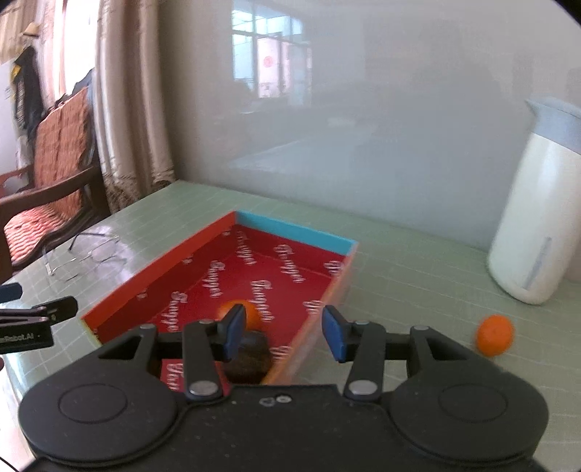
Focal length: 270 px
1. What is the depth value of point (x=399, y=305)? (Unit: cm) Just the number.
29
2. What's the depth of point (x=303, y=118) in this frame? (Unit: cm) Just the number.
46
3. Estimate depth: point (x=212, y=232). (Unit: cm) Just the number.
33
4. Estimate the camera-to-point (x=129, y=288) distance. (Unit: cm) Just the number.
23
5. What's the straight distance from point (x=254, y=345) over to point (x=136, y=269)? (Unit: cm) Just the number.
23
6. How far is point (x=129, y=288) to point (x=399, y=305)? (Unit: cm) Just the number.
29
